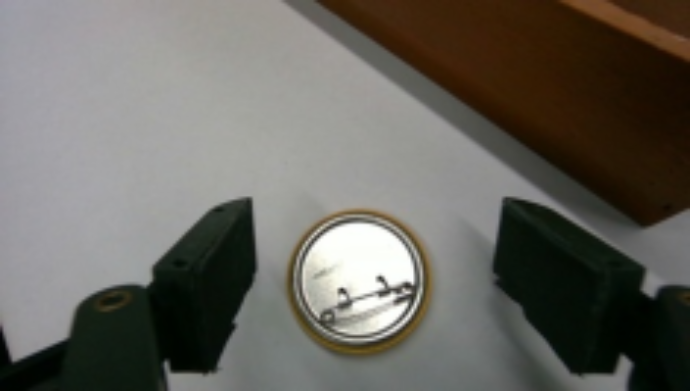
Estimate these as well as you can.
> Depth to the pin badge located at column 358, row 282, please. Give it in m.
0.106 m
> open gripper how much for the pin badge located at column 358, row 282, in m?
0.041 m
